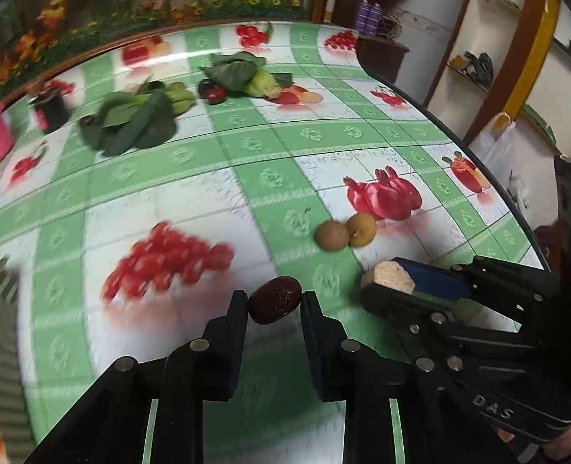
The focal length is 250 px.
the surface at [136, 131] camera range (cm) ... 21.2
farther from camera (the surface at [76, 248] vs the surface at [72, 296]) ... surface at [76, 248]
the surface at [162, 51] camera distance (cm) ... 31.2
depth reading for the surface at [146, 247] (cm) ... 15.7
real distance the surface at [136, 131] to the surface at [162, 51] (cm) ... 23.8
camera range to the surface at [183, 49] (cm) ... 32.5
